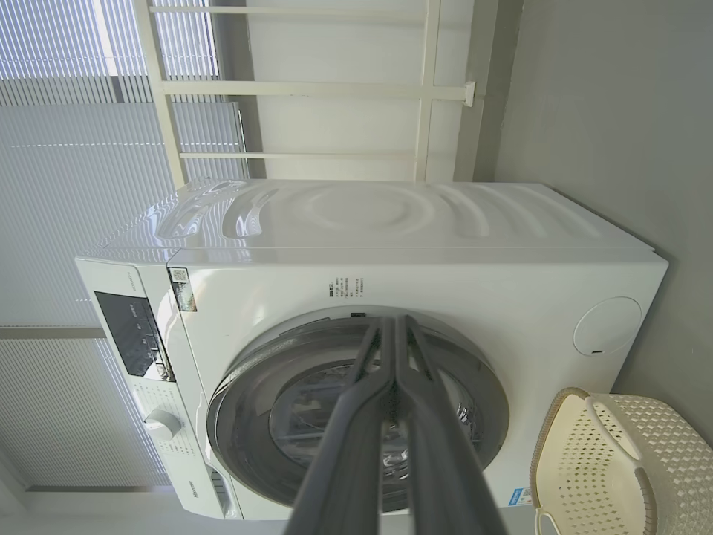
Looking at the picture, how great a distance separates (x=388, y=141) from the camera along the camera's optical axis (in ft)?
4.094

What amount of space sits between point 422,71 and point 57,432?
254.0cm

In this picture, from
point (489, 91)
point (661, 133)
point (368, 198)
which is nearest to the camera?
point (661, 133)

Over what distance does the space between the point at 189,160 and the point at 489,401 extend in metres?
1.247

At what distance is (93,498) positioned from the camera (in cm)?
219.8

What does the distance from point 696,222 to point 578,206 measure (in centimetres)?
22.7

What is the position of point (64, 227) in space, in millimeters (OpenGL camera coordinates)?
(-1139, 155, -1466)

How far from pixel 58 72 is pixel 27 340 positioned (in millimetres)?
1241

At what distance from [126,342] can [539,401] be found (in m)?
0.660

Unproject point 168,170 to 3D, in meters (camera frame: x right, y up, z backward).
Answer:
(-0.679, 0.352, -1.359)

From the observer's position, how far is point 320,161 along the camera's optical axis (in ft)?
4.227

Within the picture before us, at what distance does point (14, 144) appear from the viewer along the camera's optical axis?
1330 millimetres

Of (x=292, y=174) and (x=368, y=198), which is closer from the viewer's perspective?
(x=368, y=198)

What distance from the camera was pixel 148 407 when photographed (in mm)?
601

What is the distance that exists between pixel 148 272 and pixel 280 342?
0.644ft

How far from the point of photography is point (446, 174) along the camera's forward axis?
1300 mm

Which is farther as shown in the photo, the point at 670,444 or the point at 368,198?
the point at 368,198

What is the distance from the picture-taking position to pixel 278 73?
1.184 m

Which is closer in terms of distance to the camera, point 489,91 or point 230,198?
point 230,198

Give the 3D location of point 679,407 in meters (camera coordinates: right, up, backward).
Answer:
(0.460, -0.200, -0.467)

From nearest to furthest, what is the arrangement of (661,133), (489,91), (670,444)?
1. (670,444)
2. (661,133)
3. (489,91)

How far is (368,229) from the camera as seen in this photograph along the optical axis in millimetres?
573

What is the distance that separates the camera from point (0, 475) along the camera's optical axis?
205.2 cm
